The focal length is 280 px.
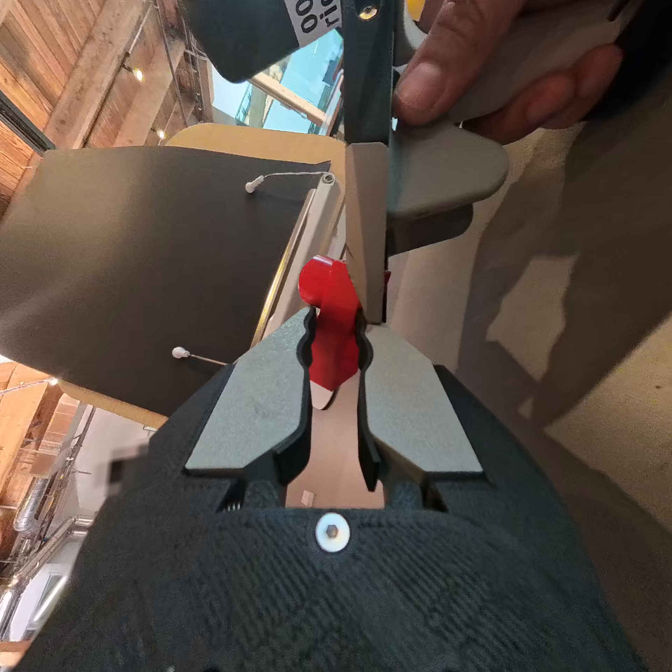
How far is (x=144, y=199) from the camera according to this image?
1.067ft

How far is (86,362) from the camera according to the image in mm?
275

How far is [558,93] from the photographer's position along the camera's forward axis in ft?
0.361

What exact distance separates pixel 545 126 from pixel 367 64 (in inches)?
3.69

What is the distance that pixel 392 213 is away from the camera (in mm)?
107

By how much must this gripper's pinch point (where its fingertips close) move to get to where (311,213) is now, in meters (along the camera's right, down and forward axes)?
(-0.023, -0.100, 0.110)

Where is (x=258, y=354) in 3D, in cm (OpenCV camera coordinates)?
(-2.7, 0.6, 9.9)

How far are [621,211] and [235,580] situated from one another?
0.172 meters

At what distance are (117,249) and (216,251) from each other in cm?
12.2

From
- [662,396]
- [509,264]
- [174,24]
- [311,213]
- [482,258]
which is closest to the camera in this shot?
[662,396]

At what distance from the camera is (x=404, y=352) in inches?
3.93

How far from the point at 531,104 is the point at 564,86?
11 millimetres

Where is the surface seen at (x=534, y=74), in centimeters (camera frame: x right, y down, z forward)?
(7.8, -10.2, 11.1)

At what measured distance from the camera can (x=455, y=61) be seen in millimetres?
95

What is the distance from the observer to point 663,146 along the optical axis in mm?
108

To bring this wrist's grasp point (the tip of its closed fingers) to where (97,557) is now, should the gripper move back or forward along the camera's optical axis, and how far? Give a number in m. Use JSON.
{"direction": "back", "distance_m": 0.103}

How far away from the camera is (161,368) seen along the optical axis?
0.856 ft

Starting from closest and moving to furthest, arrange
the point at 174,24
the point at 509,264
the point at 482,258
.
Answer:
the point at 509,264, the point at 482,258, the point at 174,24

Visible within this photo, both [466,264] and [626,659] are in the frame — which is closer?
[626,659]

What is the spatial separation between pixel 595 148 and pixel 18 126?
154.63 inches

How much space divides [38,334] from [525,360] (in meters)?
0.434

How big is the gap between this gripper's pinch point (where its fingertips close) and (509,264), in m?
0.099

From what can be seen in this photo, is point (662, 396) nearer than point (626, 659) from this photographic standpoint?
No

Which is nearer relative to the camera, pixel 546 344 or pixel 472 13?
pixel 472 13

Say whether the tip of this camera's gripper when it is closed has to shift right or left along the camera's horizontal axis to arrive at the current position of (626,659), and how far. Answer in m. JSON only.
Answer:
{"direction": "right", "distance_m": 0.041}

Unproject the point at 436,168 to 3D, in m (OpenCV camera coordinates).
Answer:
(0.038, -0.063, 0.106)

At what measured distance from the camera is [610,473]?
0.090 m
